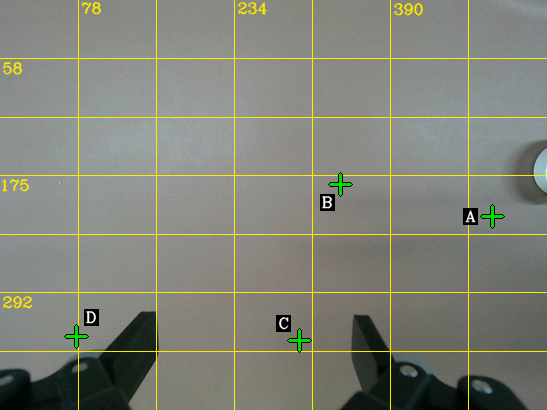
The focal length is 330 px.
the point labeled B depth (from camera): 0.62 metres
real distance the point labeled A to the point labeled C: 0.44 metres
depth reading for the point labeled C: 0.66 metres
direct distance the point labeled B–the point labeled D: 0.60 metres
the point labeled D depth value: 0.66 metres
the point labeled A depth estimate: 0.63 metres
